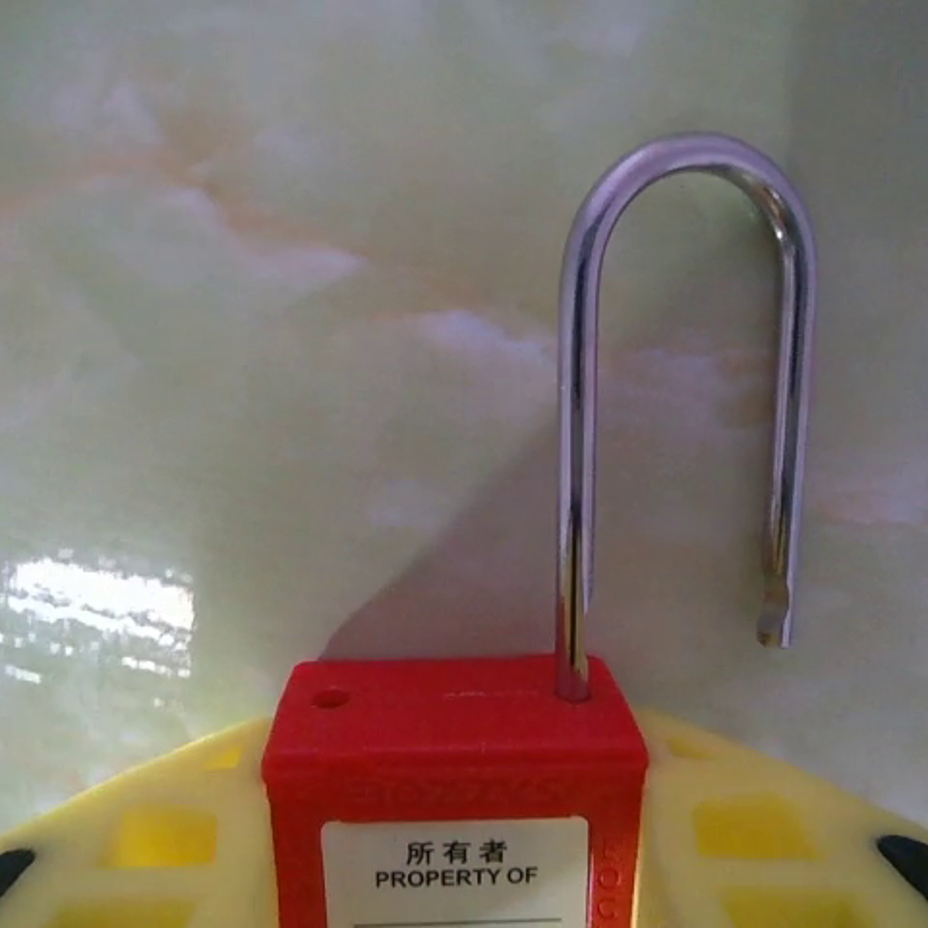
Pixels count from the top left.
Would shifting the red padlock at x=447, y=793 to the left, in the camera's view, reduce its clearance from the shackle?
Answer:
No.
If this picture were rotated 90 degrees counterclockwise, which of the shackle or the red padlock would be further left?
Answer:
The shackle.
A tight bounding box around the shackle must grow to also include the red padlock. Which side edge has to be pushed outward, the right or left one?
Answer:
Left.
